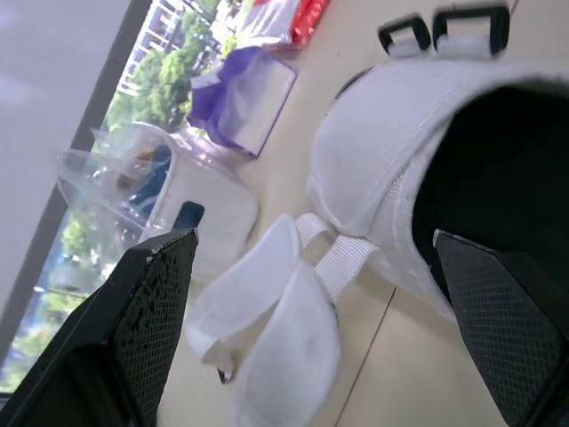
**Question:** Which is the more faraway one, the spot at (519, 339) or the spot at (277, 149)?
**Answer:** spot at (277, 149)

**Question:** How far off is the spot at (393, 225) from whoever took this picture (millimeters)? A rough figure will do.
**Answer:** 120

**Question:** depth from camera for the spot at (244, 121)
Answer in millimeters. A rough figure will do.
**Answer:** 380

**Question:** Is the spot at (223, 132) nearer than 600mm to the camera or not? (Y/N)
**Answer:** Y.

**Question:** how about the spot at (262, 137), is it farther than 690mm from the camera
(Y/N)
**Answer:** N.

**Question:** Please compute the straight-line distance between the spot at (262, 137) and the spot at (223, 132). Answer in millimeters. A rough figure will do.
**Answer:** 44

